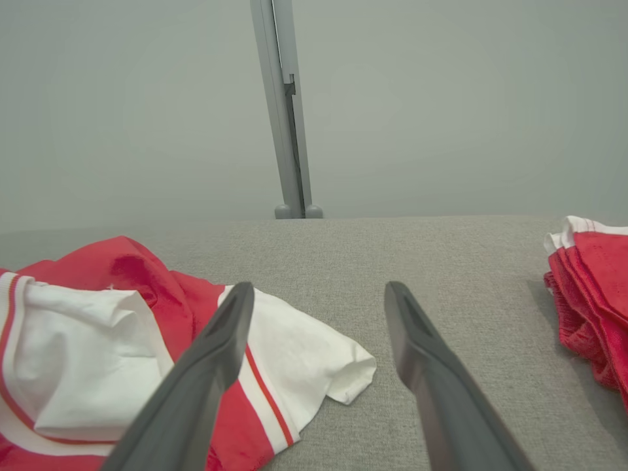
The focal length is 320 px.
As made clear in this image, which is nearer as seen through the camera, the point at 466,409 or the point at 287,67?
the point at 466,409

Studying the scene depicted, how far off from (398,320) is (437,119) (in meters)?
0.618

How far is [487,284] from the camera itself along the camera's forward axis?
27.0 cm

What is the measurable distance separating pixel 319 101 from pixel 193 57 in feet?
0.821

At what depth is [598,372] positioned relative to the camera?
0.185 m

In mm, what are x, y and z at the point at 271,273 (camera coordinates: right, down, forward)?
(-42, 36, 310)

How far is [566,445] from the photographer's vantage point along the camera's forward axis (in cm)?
15.6

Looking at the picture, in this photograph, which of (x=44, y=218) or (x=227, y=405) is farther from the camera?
(x=44, y=218)

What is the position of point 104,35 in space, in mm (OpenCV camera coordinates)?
(-399, -379, 624)

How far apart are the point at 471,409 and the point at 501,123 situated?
671 mm

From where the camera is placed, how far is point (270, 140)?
2.280 feet

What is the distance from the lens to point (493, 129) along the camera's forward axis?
61.3 centimetres

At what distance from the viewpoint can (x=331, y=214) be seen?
0.754m

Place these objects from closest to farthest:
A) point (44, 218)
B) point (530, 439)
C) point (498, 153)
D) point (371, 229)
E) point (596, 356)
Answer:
point (530, 439)
point (596, 356)
point (371, 229)
point (498, 153)
point (44, 218)

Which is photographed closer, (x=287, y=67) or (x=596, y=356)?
(x=596, y=356)

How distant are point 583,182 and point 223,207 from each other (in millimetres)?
768

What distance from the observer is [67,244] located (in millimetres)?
422

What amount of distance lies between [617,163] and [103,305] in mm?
833

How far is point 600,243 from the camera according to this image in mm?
217

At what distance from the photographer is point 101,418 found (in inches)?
5.63

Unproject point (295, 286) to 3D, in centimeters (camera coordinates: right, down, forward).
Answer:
(-1.8, 4.6, 28.7)

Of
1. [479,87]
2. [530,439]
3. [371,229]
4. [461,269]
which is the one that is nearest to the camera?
[530,439]

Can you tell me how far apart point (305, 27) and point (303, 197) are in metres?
0.335
